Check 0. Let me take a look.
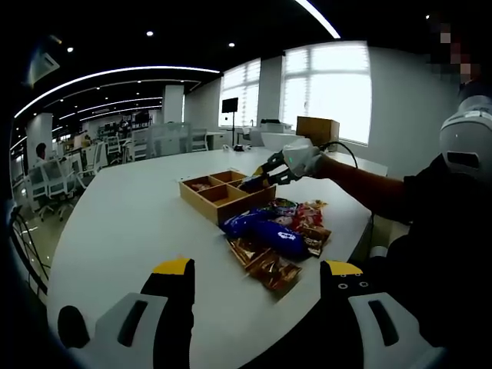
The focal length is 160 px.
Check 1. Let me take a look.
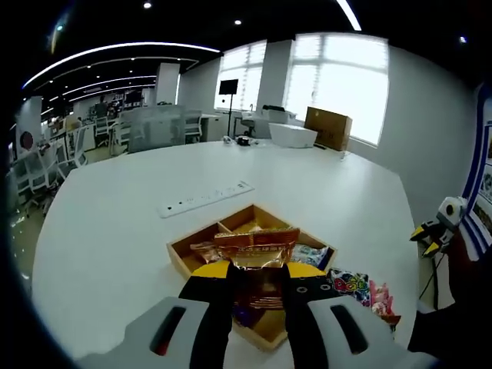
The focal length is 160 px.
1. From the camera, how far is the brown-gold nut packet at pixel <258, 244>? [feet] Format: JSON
{"estimate_ft": 0.4}
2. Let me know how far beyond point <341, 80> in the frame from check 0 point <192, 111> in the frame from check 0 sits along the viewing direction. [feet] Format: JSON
{"estimate_ft": 12.1}
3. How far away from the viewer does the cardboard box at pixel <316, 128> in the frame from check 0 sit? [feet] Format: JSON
{"estimate_ft": 5.6}
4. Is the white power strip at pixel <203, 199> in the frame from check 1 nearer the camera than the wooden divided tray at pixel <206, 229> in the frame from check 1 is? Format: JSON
{"estimate": false}
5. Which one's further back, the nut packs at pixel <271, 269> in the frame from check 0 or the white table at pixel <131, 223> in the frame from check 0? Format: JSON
{"estimate": "white table"}
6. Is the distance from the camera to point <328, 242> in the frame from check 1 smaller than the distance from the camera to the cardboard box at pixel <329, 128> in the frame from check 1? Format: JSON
{"estimate": true}
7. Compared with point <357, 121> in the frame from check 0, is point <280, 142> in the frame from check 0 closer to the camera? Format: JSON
{"estimate": true}
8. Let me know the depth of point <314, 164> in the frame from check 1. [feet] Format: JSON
{"estimate_ft": 2.8}
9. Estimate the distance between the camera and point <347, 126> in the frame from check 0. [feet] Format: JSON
{"estimate_ft": 6.7}
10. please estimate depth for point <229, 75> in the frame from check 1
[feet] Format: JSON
{"estimate_ft": 10.9}
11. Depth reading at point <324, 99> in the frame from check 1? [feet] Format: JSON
{"estimate_ft": 6.8}
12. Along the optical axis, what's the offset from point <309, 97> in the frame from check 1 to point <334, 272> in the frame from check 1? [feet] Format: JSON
{"estimate_ft": -6.6}
